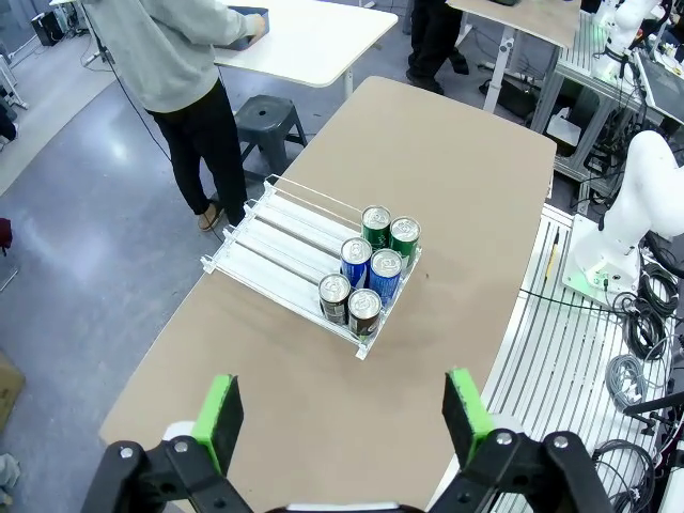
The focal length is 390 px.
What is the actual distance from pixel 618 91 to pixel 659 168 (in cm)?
118.6

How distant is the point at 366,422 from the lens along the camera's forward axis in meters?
0.62

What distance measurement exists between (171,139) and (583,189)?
6.888 feet

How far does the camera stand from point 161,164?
2175 millimetres

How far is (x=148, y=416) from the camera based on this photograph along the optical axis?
2.056 feet

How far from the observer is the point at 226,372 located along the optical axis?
67.2 centimetres

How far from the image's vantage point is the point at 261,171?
6.751 feet

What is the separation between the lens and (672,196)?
52.9 centimetres

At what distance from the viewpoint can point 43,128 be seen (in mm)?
2537

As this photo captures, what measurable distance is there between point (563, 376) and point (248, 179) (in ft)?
5.80

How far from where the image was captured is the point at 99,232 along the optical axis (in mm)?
1945

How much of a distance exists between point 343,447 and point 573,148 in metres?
1.99

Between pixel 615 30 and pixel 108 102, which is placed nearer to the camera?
pixel 615 30

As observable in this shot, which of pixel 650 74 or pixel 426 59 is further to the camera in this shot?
pixel 426 59

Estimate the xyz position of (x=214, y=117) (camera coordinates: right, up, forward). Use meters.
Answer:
(-0.437, 0.484, 1.194)

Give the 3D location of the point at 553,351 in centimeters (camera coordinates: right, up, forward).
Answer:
(49.4, -21.5, 79.9)

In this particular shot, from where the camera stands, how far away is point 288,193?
0.86 metres

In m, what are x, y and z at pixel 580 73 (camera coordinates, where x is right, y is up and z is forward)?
(1.094, 0.860, 1.387)

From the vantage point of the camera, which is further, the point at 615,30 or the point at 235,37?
the point at 615,30

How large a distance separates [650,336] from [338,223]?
34.10 inches

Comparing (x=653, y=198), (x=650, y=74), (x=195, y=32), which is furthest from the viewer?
(x=650, y=74)

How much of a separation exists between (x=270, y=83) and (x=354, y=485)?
2594mm

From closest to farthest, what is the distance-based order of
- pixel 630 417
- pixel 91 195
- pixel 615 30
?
1. pixel 630 417
2. pixel 615 30
3. pixel 91 195
